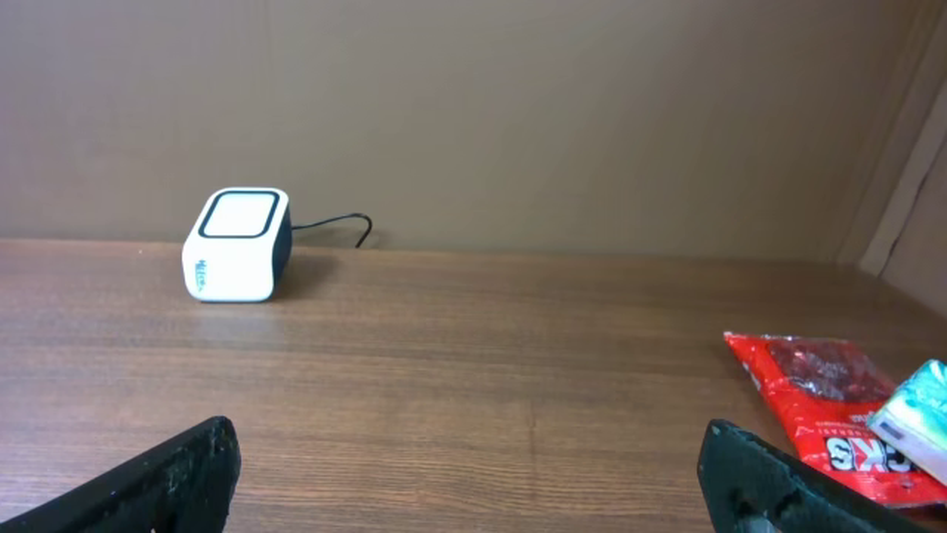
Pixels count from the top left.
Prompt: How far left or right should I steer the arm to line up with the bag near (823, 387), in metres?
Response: 0.268 metres right

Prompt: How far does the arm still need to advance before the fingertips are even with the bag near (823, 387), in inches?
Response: 8.7 inches

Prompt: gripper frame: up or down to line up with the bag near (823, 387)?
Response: down

